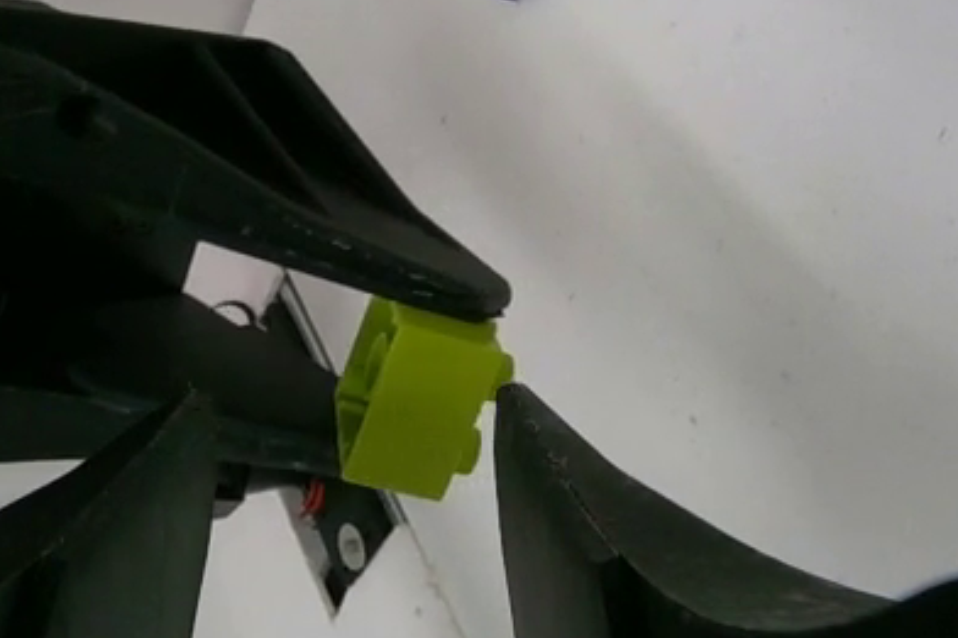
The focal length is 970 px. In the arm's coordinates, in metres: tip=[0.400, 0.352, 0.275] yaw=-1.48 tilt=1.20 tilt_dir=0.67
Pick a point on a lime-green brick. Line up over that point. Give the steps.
Lime-green brick: at (424, 372)
Going straight down, the gripper lands at: (481, 395)
Gap right in the image ≈ -0.007 m
Gap up in the image ≈ 0.004 m
Image right, in the arm's axes = (cos(yaw), sin(yaw)) = (cos(-1.48), sin(-1.48)) = (0.091, -0.996)
Image up, in the arm's axes = (-sin(yaw), cos(yaw)) = (0.996, 0.091)
Move = gap right * image right + gap up * image up = -0.007 * (0.091, -0.996) + 0.004 * (0.996, 0.091) = (0.003, 0.007) m
New position = tip + move = (0.400, 0.352) + (0.003, 0.007) = (0.403, 0.359) m
Length of the move = sqrt(0.003^2 + 0.007^2) = 0.008 m
Lined up already (within 0.02 m)? 0.008 < 0.02, so yes
